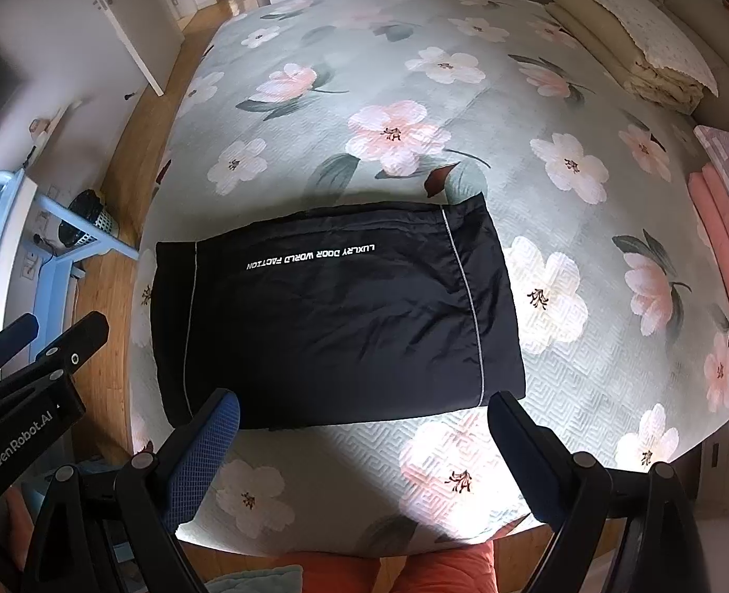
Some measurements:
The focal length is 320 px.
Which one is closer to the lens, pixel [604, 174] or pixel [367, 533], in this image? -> pixel [367, 533]
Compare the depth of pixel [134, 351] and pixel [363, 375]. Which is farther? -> pixel [134, 351]
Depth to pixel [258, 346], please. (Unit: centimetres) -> 38.4 cm
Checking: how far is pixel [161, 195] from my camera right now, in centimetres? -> 57.9 cm
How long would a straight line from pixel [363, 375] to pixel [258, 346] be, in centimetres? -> 13.6 cm
